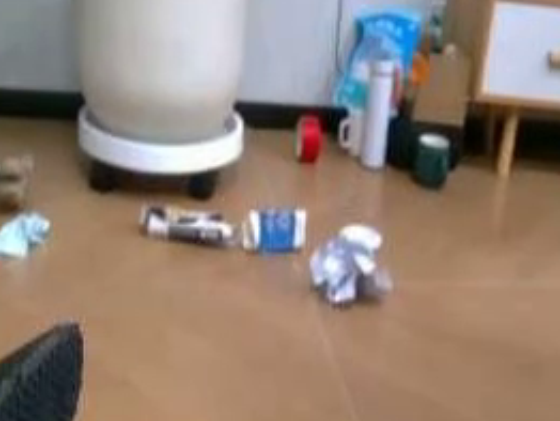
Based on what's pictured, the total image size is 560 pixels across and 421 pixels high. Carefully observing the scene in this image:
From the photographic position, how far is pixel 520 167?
207.6 centimetres

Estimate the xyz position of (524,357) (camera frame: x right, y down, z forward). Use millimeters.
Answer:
(433, 195, 1186)

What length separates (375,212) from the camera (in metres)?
1.659

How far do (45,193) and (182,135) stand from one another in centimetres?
32.0

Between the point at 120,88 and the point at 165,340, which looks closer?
the point at 165,340

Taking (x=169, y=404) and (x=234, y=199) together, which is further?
(x=234, y=199)

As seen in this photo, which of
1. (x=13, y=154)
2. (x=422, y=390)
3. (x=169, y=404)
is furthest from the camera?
(x=13, y=154)

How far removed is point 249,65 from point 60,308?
1.039m

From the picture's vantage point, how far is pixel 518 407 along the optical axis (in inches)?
41.85

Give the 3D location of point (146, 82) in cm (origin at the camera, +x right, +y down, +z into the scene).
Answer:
(-27.9, -19.7, 149.3)

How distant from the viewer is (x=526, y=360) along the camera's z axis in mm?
1178

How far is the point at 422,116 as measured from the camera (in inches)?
74.65

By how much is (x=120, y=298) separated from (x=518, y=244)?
0.916 meters

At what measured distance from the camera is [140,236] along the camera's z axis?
1.427 metres

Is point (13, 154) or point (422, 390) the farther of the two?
point (13, 154)

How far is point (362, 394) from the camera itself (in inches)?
41.25

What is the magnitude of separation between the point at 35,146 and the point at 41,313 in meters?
0.731

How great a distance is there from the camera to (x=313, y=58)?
82.51 inches

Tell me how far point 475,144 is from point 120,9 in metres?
1.204

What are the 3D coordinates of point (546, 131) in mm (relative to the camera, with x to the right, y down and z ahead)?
(904, -198, 2344)

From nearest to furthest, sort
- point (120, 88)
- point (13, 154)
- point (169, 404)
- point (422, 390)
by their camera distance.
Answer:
point (169, 404) < point (422, 390) < point (120, 88) < point (13, 154)

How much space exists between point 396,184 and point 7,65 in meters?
1.088

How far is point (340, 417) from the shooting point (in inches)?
39.19
